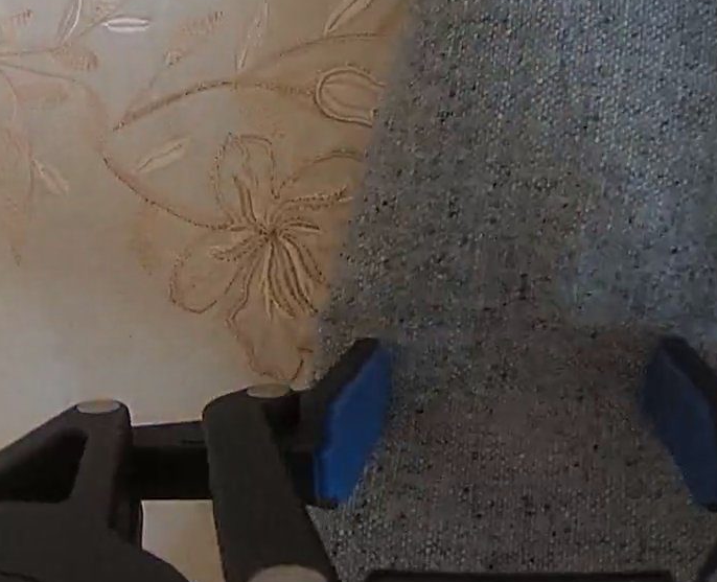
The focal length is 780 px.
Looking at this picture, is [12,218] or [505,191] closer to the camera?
[505,191]

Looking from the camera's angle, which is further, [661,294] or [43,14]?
[43,14]

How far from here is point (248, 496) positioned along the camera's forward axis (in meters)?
0.083

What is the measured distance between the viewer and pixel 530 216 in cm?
15.1

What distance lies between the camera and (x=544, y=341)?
0.150m

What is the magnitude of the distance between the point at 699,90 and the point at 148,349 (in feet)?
0.479

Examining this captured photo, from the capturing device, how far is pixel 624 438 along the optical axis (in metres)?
0.145

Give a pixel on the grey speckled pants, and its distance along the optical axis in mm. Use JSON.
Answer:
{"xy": [703, 119], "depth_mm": 142}

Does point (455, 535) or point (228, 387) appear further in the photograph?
point (228, 387)

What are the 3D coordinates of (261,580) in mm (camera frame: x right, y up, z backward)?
(-10, -27, -69)

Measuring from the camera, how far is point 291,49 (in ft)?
0.649

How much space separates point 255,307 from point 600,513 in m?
0.095

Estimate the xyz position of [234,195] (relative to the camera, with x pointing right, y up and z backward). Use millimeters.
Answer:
(-32, 23, -198)

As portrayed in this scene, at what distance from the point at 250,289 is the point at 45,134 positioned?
0.080m

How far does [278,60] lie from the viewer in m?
0.198

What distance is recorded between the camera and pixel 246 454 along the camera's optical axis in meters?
0.092

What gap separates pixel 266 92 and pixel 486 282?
0.274ft

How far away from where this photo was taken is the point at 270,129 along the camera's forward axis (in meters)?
0.197
